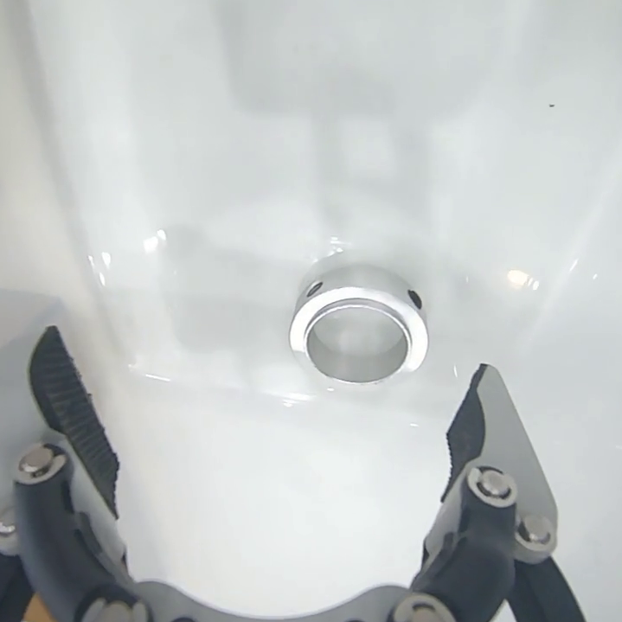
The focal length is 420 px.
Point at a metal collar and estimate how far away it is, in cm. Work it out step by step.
Position in the image: (355, 328)
Edges: (296, 302), (427, 347)
Apparent size = √((427 − 296)² + (347 − 302)²) = 139 px
Real size ≈ 4.8 cm
Depth = focal length × real size / apparent size = 420 × 4.8 / 139 = 14.5 cm
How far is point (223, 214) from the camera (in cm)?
14.2
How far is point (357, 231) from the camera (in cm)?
13.6
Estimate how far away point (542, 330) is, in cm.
14.4
